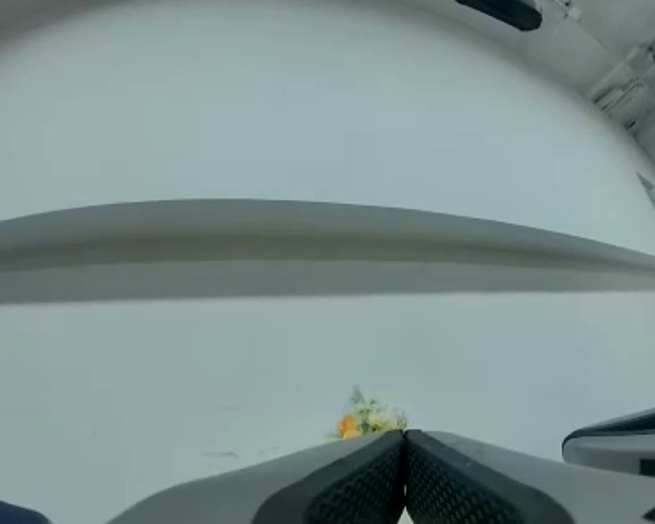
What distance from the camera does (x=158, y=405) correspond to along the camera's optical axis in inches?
21.97

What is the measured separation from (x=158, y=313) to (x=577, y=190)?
1611mm

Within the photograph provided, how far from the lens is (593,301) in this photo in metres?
0.849

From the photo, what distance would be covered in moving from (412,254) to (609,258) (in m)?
1.179

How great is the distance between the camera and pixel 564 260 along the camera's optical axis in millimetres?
913

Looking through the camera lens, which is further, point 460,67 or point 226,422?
point 460,67

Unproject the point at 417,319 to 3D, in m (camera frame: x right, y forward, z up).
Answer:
(0.250, 0.713, -0.159)

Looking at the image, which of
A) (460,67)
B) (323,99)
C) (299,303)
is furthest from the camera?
(460,67)

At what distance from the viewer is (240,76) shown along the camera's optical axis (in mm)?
801

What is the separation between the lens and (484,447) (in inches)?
2.82

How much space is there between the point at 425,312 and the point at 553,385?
57.5 centimetres

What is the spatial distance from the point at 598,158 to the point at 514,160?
1033mm

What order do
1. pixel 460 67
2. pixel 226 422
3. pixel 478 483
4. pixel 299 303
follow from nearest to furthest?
1. pixel 478 483
2. pixel 226 422
3. pixel 299 303
4. pixel 460 67

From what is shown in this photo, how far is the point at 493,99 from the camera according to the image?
103.8 centimetres

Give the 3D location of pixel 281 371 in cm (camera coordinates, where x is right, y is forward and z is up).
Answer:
(-11.6, 62.2, -25.5)

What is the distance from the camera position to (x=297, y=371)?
2.051 feet

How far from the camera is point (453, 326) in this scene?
71.5 cm

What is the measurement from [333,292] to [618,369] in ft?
4.424

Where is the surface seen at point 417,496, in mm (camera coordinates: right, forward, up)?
(30, 78, -91)

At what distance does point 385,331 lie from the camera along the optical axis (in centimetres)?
68.8

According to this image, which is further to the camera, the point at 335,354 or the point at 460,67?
the point at 460,67

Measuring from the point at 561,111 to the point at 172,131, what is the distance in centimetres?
205.6

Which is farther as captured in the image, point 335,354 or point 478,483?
point 335,354
